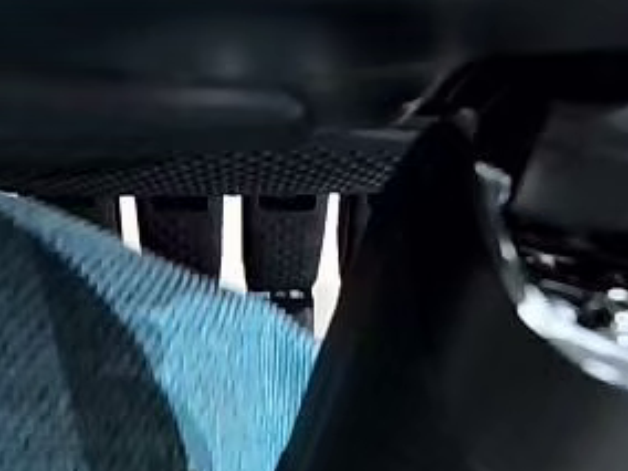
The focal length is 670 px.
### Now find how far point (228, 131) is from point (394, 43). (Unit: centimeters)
2.2 centimeters.

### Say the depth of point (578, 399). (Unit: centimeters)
5.9 centimeters.

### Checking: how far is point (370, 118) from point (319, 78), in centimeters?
1.6 centimeters.

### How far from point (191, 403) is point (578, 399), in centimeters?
4.9 centimeters.

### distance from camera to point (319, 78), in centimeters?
6.1 centimeters.

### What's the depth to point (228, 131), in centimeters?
7.1 centimeters.

